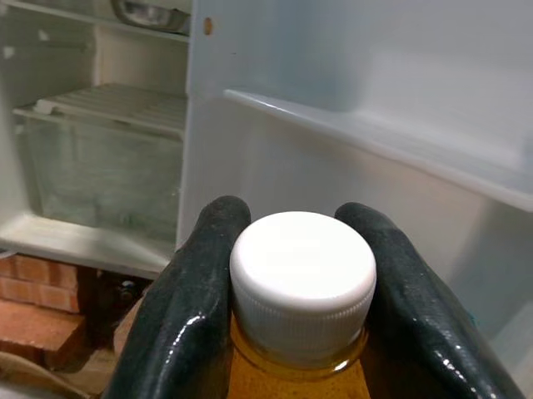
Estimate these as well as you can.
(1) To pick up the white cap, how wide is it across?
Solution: approximately 26mm
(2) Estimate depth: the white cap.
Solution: approximately 62mm
